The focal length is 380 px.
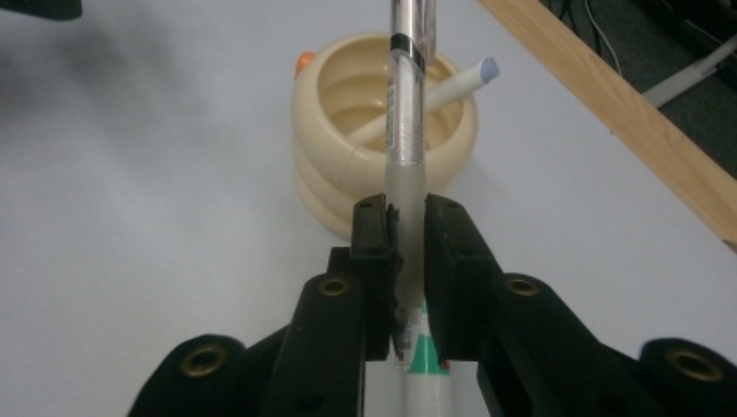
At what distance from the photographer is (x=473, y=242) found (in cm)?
7.8

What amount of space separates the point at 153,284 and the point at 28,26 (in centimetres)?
24.0

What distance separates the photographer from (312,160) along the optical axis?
0.625 feet

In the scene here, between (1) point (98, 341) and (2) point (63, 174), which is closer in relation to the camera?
(1) point (98, 341)

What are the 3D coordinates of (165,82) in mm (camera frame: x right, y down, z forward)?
(-158, -98, 293)

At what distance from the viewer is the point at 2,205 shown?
239 millimetres

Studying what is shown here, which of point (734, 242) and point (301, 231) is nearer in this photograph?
point (301, 231)

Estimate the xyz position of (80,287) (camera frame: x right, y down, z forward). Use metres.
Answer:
(-0.173, 0.048, 0.226)

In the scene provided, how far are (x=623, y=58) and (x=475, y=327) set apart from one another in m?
1.658

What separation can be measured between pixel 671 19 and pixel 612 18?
260 millimetres

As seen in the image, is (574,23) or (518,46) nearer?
(518,46)

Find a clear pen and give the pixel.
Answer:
(407, 129)

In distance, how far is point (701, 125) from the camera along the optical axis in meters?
1.250

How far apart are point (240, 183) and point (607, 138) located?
1.035 feet

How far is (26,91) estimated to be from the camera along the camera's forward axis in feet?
0.896

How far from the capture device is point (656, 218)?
308 mm

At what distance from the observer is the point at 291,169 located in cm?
27.8

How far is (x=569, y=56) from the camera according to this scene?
402 millimetres
